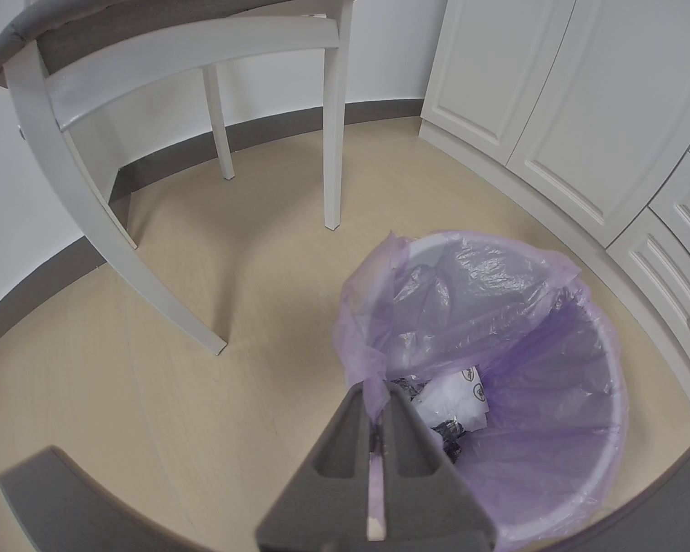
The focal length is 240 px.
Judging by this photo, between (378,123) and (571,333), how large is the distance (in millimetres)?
1050

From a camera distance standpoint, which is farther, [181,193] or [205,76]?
[181,193]

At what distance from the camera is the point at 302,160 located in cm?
68.5

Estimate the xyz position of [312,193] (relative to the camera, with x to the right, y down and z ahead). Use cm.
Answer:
(-8.7, -21.1, 58.9)

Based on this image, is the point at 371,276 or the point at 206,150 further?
the point at 206,150

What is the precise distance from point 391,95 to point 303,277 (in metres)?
0.938

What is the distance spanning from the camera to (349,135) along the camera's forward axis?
812 mm

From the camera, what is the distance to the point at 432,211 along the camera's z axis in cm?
57.6

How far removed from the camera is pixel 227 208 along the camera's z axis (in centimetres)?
54.6

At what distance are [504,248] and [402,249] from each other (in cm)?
9.3

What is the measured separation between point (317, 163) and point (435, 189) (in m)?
0.367

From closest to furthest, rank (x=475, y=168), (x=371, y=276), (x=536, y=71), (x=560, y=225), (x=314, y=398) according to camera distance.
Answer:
1. (x=371, y=276)
2. (x=314, y=398)
3. (x=536, y=71)
4. (x=560, y=225)
5. (x=475, y=168)

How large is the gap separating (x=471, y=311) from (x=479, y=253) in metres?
0.052

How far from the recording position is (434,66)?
0.603 metres

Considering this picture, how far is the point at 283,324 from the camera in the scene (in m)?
0.390

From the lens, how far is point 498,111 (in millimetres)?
521

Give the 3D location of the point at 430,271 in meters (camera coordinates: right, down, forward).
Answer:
(0.067, -0.003, 0.177)

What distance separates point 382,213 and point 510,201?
1.533 ft

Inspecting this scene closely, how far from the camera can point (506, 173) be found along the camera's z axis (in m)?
0.614

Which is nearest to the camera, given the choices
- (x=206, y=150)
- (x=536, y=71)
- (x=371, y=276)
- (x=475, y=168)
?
(x=371, y=276)

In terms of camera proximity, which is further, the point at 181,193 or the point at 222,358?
the point at 181,193

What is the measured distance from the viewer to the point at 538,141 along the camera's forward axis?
1.537 ft

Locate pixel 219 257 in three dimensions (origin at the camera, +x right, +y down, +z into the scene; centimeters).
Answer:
(-26.0, -3.6, 46.1)
